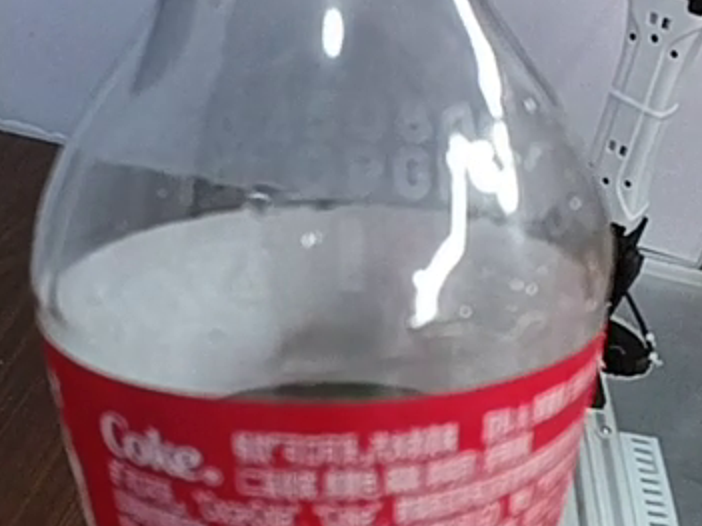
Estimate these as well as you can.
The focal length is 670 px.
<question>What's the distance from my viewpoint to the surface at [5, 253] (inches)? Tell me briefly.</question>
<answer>The distance from the camera to the surface at [5, 253] is 22.5in.</answer>
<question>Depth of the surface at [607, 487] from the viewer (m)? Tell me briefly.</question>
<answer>The distance from the camera to the surface at [607, 487] is 0.481m.</answer>
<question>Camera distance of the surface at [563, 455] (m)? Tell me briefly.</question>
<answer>Measured from the camera, the surface at [563, 455] is 0.063m away.</answer>
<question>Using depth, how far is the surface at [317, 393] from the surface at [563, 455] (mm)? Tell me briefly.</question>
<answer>Between the surface at [317, 393] and the surface at [563, 455], the distance is 29mm.</answer>
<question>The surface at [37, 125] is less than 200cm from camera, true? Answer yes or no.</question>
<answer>Yes.</answer>
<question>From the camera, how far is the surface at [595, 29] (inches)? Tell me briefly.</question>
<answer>From the viewpoint of this photo, the surface at [595, 29] is 26.6in away.</answer>
